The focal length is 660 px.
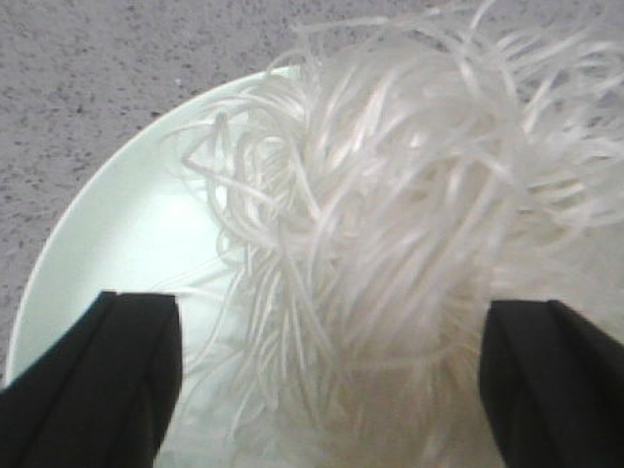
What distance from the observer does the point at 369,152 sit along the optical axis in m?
0.156

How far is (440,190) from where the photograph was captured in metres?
0.150

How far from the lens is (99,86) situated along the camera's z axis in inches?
9.92

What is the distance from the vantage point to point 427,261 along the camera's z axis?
0.146 metres

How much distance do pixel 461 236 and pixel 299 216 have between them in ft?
0.135

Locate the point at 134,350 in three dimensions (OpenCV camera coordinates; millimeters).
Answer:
(-25, 16, 96)

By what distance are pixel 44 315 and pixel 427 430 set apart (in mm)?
113

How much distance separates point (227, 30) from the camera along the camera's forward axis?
261 millimetres

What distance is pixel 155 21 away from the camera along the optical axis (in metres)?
0.266

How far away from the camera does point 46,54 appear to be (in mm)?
261

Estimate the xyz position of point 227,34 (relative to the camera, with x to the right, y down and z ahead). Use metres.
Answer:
(-0.034, -0.079, 0.260)

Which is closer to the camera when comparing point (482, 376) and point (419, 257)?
point (482, 376)

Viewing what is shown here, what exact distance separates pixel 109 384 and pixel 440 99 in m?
0.107

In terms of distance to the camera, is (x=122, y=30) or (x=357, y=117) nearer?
(x=357, y=117)

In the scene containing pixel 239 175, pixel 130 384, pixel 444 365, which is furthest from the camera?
pixel 239 175

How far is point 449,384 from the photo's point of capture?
14.3cm

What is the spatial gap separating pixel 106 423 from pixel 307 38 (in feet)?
0.657

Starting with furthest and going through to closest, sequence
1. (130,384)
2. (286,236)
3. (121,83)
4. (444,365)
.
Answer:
1. (121,83)
2. (286,236)
3. (444,365)
4. (130,384)

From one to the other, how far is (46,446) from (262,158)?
122 millimetres

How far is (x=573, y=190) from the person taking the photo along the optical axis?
6.33 inches

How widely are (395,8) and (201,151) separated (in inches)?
4.05

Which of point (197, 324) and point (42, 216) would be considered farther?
point (42, 216)

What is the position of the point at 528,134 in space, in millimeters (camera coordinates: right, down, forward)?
(55, -25, 167)
